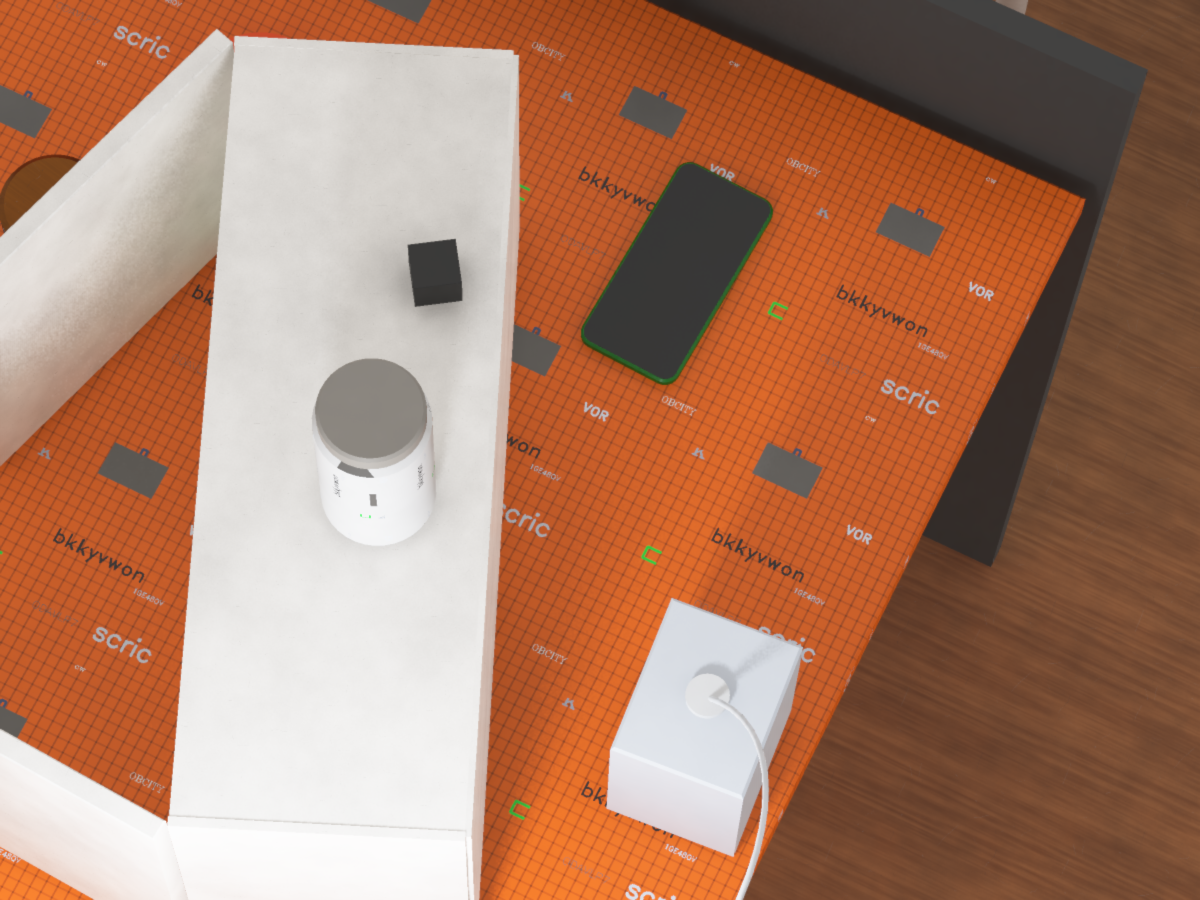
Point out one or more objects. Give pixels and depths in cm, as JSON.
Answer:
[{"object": "jar", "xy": [374, 451], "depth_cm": 257.3}, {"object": "block", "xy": [435, 272], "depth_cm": 273.9}]

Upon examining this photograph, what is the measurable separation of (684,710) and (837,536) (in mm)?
245

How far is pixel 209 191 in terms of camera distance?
2976 mm

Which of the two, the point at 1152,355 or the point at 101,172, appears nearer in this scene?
the point at 101,172

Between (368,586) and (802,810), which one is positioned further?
(802,810)

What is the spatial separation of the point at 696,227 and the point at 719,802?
17.87 inches

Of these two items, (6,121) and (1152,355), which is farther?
(1152,355)

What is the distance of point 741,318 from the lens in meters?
3.066

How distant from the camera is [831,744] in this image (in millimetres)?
3830

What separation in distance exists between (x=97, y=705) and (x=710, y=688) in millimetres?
429

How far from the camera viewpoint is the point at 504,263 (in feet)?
9.100

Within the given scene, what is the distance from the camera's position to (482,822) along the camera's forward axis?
290.4 centimetres

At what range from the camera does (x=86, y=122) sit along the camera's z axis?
10.199ft

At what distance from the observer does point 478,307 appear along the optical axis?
2.763 m

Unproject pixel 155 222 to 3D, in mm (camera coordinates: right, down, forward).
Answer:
(-293, -150, 2935)

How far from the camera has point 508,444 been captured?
3031mm

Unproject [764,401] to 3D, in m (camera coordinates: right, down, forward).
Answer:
(0.112, -0.033, 3.045)

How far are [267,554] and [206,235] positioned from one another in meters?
0.392
